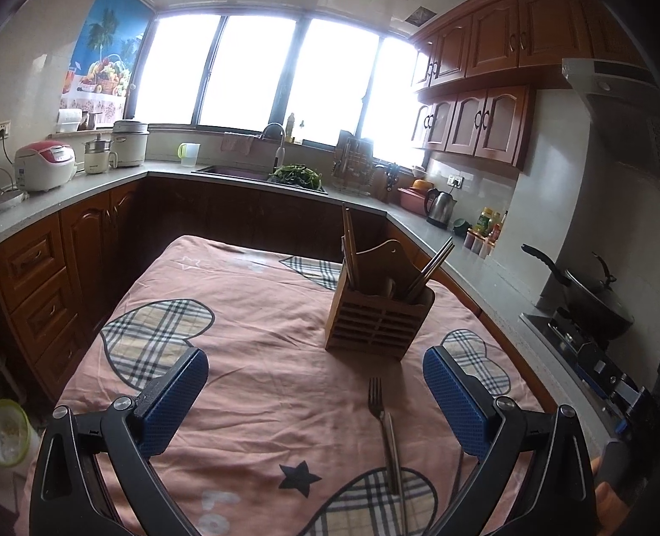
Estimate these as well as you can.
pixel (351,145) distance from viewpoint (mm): 1631
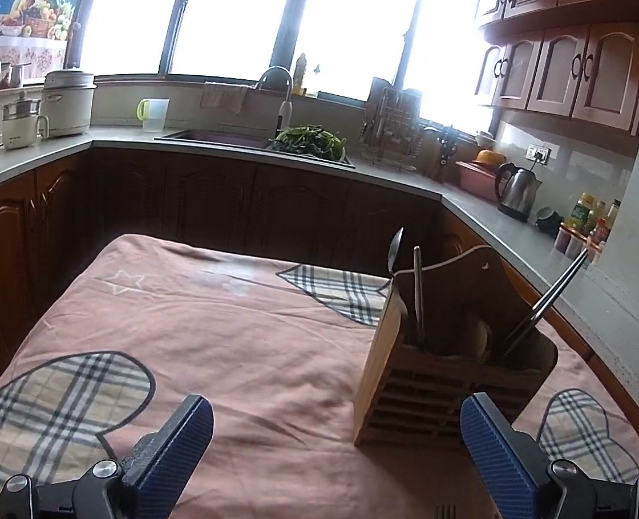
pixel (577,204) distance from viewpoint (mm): 1108
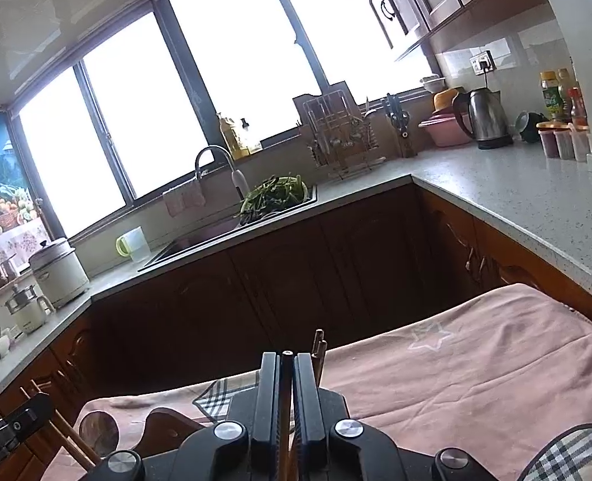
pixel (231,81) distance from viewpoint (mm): 1764
